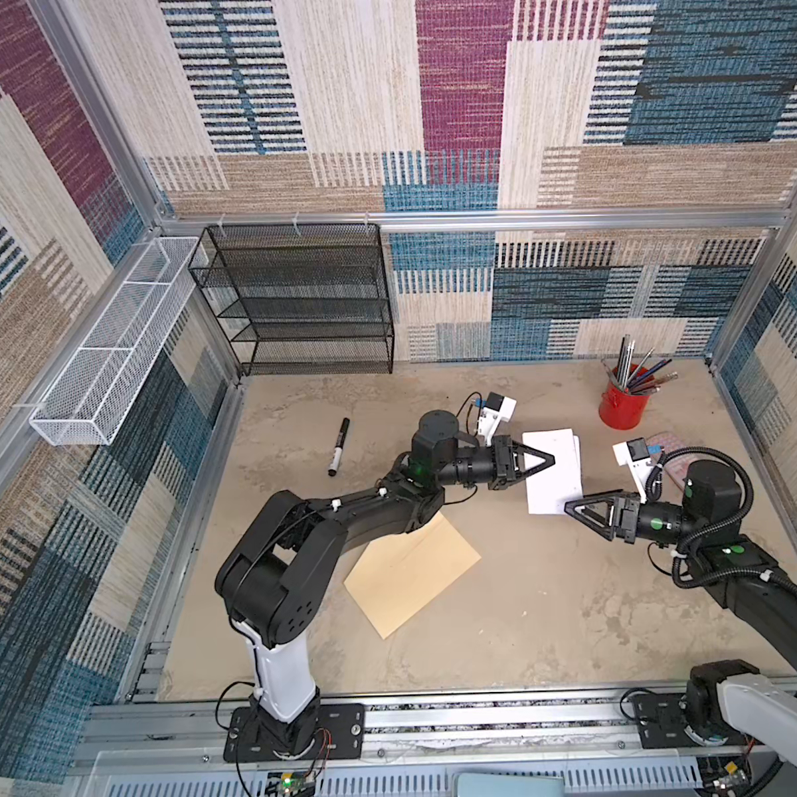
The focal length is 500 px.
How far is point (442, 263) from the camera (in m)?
1.058
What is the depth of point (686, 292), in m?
1.122
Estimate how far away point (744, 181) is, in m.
0.923
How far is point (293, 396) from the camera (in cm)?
117.8
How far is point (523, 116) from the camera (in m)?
0.827
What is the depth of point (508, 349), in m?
1.248
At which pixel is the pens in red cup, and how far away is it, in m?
(635, 376), 1.069 m
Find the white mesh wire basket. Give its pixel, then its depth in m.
(90, 398), 0.716 m
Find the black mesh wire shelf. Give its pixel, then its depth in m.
(285, 293), 1.109 m
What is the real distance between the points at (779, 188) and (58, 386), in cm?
122.4
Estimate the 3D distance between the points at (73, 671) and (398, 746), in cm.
49.2
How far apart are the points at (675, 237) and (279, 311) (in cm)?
85.6
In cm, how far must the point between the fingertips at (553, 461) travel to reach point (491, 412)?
12.4
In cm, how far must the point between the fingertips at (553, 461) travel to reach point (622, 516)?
14.0
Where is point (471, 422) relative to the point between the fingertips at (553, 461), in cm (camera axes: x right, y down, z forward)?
-12.8, -6.1, 2.7
